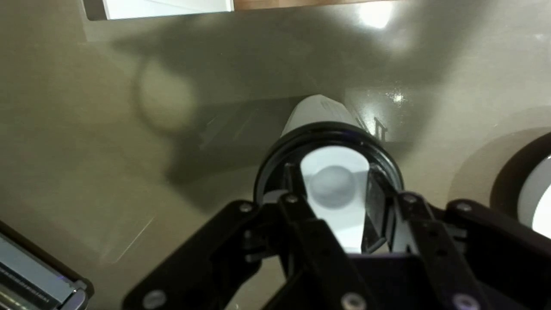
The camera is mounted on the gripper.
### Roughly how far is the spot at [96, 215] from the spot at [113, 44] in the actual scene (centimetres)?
Straight line: 24.8 cm.

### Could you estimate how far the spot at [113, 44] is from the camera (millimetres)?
It's about 368 mm away.

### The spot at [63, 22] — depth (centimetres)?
Approximately 36.5 cm.

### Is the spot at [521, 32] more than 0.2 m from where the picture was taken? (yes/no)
yes

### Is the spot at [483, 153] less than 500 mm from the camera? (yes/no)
yes

